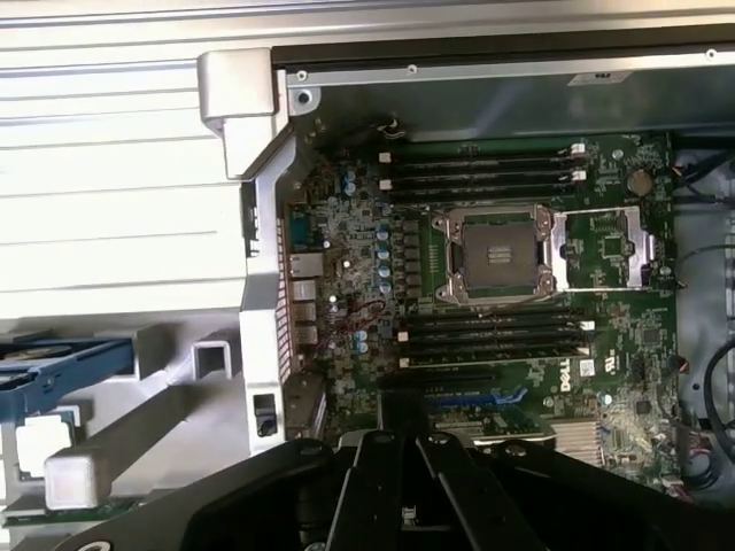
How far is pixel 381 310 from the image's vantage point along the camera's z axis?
356 mm

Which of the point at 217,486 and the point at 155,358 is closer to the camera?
the point at 217,486

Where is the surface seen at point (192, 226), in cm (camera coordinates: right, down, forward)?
(-14.6, -4.5, 37.6)

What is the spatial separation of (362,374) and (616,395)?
0.675 feet

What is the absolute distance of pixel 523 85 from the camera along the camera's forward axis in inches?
9.76

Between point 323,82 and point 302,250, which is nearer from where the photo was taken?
point 323,82

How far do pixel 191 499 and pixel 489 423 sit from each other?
0.261 meters

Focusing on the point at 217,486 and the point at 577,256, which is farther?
the point at 577,256

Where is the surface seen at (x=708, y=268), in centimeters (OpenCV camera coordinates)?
(28.2, -1.1, 37.3)

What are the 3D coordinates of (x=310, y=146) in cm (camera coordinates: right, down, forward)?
(-3.8, -8.9, 30.0)

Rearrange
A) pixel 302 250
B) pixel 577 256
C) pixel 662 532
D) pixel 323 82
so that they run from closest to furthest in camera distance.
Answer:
1. pixel 662 532
2. pixel 323 82
3. pixel 302 250
4. pixel 577 256

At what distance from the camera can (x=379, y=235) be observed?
34.7 cm

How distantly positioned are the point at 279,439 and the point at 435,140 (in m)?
0.250

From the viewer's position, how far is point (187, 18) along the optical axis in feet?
1.210

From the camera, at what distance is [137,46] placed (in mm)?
369

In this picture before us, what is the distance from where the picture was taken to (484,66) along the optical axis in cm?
20.7

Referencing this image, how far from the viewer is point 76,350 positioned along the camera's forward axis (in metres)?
0.312

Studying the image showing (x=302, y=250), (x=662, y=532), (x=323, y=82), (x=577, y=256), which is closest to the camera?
(x=662, y=532)

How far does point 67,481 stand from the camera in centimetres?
23.9

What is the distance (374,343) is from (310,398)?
76 millimetres

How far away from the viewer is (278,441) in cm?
21.2

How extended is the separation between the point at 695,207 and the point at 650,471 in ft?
0.725

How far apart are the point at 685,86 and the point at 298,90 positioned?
220mm
